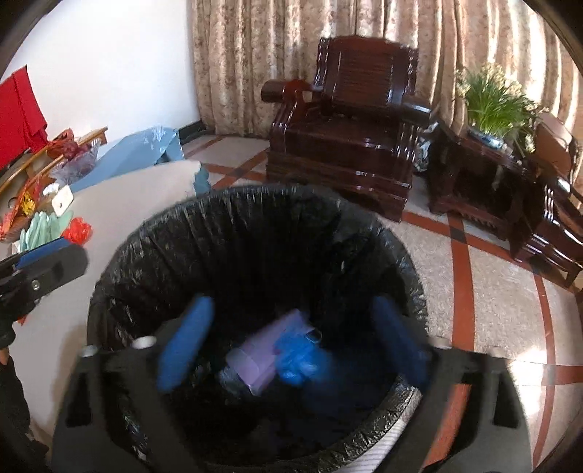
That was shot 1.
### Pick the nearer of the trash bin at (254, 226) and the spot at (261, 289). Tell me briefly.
The nearer one is the trash bin at (254, 226).

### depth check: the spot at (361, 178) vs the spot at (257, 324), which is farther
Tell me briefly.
The spot at (361, 178) is further away.

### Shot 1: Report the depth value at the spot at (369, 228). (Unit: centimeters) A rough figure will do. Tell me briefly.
About 23 cm from the camera.

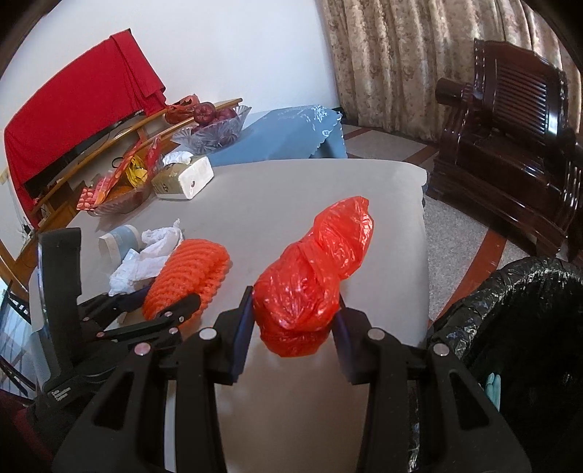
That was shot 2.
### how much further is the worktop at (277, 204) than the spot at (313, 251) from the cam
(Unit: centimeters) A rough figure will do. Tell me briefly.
20 cm.

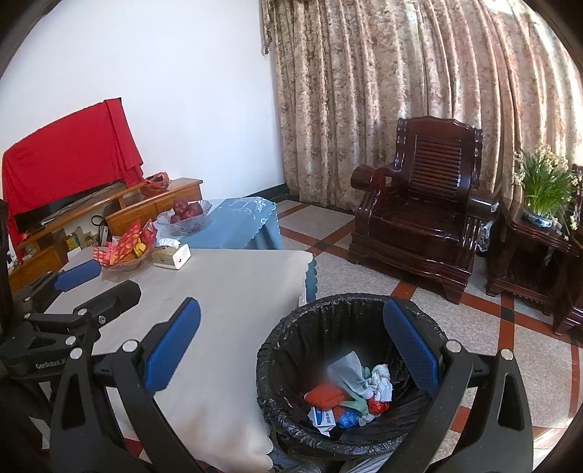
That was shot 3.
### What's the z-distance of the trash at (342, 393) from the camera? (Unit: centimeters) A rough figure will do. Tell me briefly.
The camera is 42 cm from the trash at (342, 393).

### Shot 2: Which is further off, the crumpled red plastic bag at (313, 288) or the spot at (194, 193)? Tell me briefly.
The farther one is the spot at (194, 193).

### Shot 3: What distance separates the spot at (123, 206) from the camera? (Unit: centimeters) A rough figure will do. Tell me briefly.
It's roughly 124 cm from the lens.

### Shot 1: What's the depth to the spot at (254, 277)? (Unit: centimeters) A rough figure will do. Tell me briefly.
About 36 cm from the camera.

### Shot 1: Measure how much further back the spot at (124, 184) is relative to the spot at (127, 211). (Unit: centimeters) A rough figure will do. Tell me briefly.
About 8 cm further away.

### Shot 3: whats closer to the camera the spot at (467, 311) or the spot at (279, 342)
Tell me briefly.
The spot at (279, 342), it seems.

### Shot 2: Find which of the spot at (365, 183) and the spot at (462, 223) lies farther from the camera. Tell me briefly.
Probably the spot at (462, 223).

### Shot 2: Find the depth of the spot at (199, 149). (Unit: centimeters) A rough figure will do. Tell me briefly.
56 cm from the camera.

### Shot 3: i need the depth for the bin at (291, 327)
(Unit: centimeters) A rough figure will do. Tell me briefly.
It's roughly 41 cm from the lens.

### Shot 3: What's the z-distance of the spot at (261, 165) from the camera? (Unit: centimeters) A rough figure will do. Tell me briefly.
Roughly 256 cm.

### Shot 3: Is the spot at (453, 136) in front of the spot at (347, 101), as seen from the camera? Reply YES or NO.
YES

